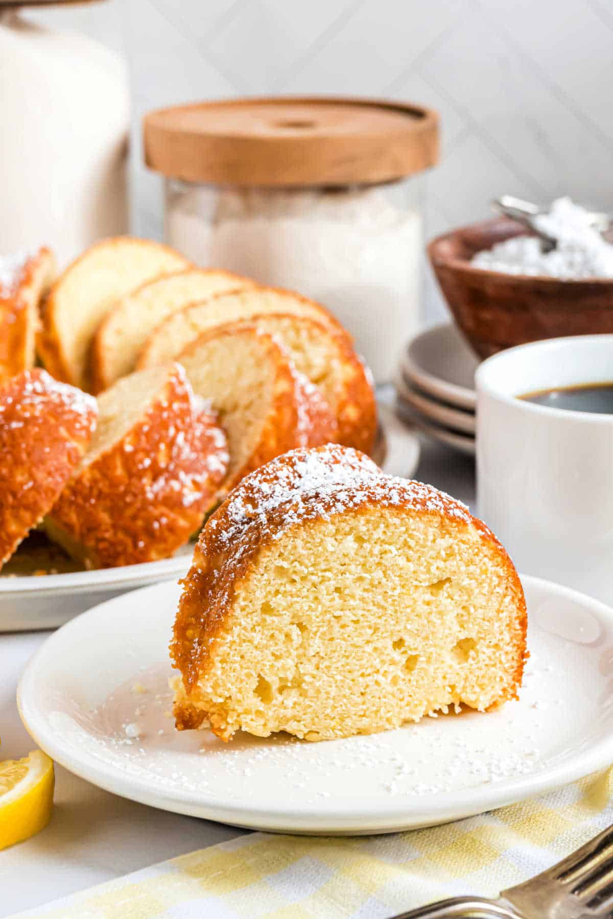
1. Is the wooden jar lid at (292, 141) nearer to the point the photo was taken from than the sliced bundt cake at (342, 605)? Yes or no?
No
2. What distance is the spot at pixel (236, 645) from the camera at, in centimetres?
45.5 cm
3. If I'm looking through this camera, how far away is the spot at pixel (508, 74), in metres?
0.829 m
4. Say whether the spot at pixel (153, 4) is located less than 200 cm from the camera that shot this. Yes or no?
Yes
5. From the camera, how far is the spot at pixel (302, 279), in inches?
28.2 in
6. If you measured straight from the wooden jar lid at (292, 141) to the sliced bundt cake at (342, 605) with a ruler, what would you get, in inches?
11.0 in
